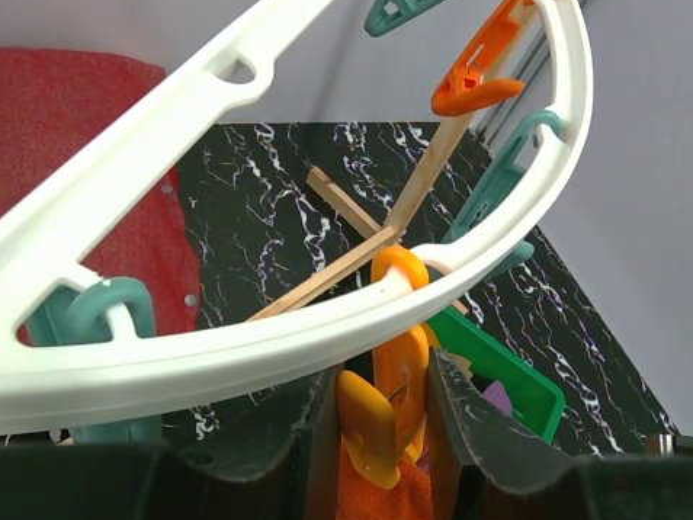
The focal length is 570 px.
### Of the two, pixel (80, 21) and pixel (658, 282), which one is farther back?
pixel (658, 282)

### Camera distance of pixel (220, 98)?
12 centimetres

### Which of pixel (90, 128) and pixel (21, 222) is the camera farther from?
pixel (90, 128)

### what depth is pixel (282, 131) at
81 centimetres

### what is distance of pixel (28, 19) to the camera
57 centimetres

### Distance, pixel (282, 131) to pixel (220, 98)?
71 centimetres

